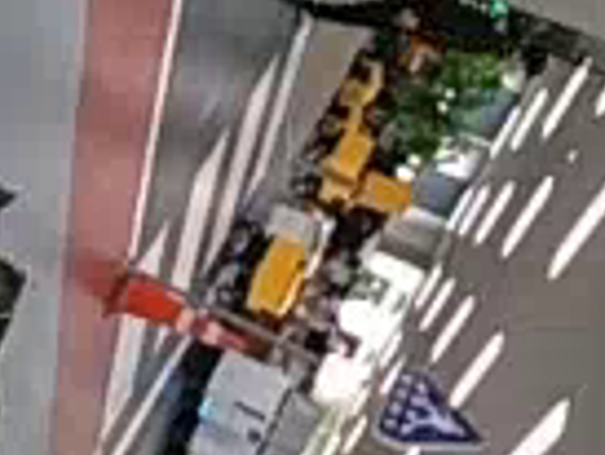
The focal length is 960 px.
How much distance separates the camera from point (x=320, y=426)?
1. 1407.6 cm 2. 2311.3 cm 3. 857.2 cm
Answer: 3
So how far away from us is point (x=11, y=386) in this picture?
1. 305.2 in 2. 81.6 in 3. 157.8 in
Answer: 3
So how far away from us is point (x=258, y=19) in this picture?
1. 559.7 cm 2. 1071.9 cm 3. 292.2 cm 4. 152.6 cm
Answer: 1
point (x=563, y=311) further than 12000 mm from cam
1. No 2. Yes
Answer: 1
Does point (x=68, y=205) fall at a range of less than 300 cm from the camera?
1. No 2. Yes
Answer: 1
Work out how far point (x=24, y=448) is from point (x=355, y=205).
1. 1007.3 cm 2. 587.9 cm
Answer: 2
